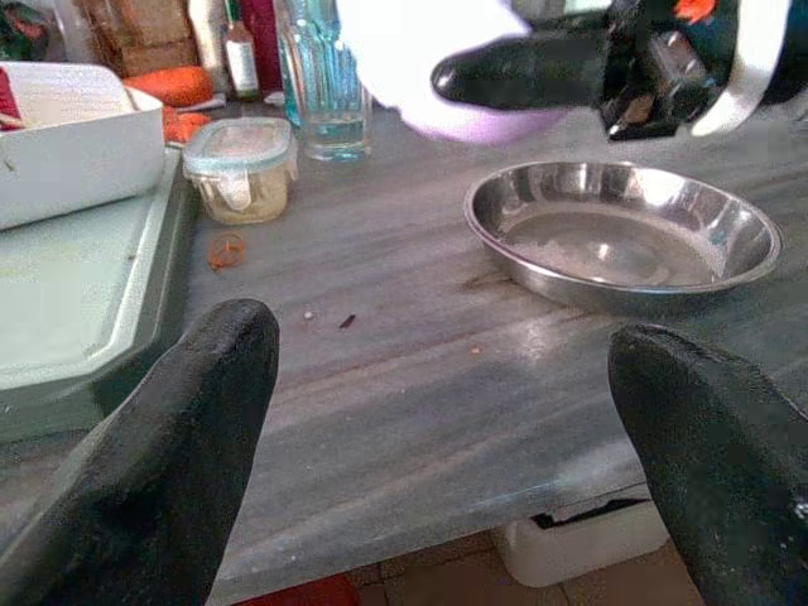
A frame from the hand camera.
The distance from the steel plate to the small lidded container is 8.9 inches.
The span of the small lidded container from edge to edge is 2.6 inches.
